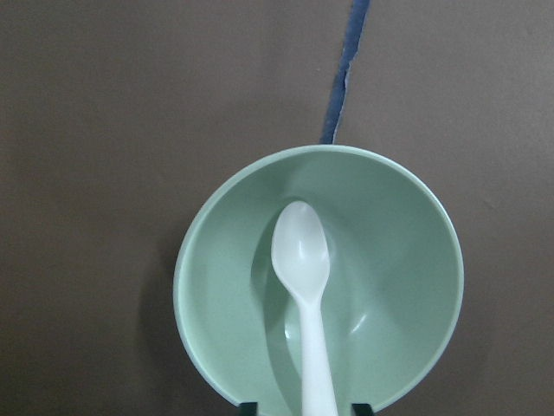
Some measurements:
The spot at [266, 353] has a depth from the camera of 22.1 cm.
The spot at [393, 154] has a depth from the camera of 23.6 cm.
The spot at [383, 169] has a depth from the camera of 18.2 cm.
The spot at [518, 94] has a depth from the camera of 23.7 cm.
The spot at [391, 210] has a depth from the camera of 20.3 cm.
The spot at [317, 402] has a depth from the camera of 14.7 cm.
